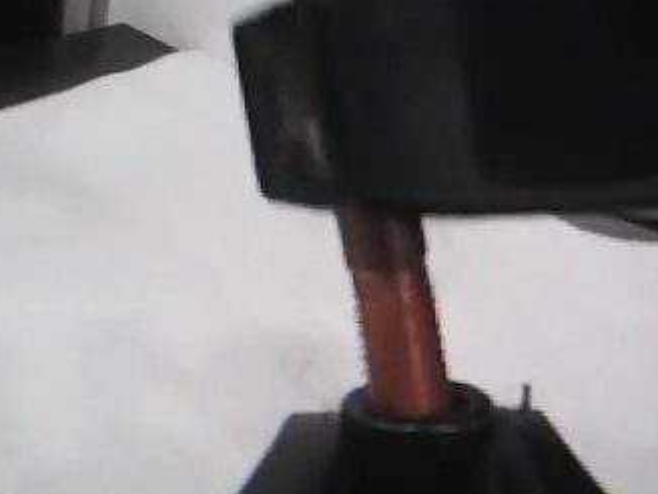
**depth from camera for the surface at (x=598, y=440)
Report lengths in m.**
0.497 metres.

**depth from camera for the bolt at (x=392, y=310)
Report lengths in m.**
0.110 metres.

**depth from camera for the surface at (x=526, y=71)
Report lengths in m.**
0.112 metres.

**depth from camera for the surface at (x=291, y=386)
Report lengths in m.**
0.485 metres.

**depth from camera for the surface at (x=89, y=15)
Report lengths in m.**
0.797 metres.

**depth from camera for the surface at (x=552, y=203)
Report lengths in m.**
0.115 metres.

